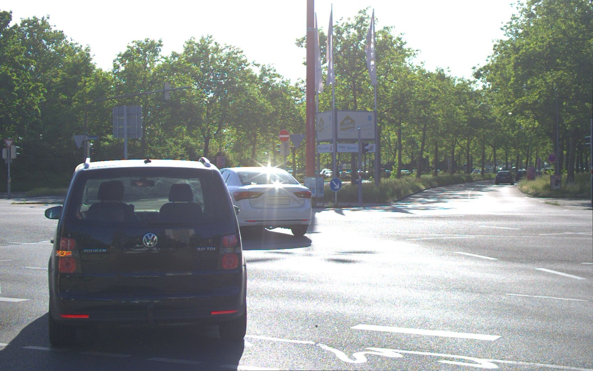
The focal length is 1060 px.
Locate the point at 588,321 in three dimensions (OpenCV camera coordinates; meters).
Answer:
(2.96, 1.40, 10.65)

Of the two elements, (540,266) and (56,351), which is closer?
(56,351)

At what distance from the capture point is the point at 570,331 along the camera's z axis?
10.1 meters

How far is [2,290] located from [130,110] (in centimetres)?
5303

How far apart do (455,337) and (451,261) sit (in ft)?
23.6

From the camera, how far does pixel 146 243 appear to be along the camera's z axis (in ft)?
27.2

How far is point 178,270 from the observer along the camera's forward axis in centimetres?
841

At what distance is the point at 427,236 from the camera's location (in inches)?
880

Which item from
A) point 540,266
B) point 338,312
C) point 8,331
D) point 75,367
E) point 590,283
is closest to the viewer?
point 75,367

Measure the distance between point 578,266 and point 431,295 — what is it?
13.5 ft

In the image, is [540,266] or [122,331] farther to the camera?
[540,266]

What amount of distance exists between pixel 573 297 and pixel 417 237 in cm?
966

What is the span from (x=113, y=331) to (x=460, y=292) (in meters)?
5.75

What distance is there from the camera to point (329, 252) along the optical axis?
60.3 feet

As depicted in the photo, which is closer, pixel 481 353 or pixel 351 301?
pixel 481 353

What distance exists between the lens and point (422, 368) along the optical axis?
8.25 metres

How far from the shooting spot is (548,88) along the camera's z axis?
6330 centimetres

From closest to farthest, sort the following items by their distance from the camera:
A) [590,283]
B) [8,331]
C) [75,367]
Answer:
[75,367], [8,331], [590,283]

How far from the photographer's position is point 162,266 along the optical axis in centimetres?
838

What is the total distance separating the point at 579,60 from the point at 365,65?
1214 centimetres

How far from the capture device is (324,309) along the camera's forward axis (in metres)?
11.5

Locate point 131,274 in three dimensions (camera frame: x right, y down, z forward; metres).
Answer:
(-1.29, 0.73, 8.39)

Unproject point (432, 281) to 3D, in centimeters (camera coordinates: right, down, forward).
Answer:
(180, 130, 1383)
